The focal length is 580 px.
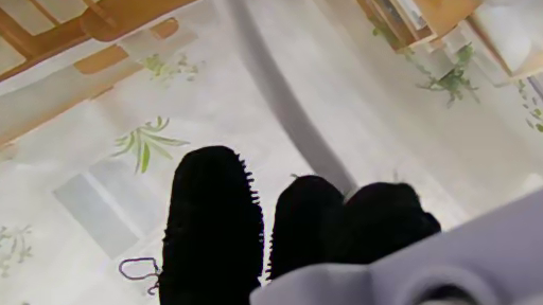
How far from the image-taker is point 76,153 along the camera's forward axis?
2.149ft

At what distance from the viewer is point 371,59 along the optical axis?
0.879m

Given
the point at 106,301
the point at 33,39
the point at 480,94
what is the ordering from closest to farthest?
the point at 106,301, the point at 33,39, the point at 480,94

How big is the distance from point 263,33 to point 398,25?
0.817 ft

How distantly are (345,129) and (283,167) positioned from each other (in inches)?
4.66

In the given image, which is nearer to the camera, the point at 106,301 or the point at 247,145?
the point at 106,301

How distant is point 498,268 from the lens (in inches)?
2.29

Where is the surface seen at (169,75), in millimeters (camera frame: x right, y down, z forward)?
(-120, -91, 738)

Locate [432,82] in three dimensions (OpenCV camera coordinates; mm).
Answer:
(258, -112, 914)

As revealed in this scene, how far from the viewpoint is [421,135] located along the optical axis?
852mm

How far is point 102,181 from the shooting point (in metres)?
0.651

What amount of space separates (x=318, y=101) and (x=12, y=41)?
1.205ft

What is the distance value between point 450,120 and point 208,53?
38.9cm

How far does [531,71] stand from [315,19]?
0.451 meters

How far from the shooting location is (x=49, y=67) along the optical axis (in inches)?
27.31

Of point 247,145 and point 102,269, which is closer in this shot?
point 102,269

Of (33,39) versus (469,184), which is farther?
(469,184)

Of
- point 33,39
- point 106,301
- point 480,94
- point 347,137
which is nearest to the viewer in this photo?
point 106,301

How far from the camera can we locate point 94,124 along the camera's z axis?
67.8 cm

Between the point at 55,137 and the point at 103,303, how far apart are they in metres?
0.187

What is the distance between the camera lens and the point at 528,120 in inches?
38.78

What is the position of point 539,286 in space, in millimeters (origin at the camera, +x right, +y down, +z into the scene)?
(27, 14, 55)

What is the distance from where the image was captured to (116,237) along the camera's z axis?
0.629 meters
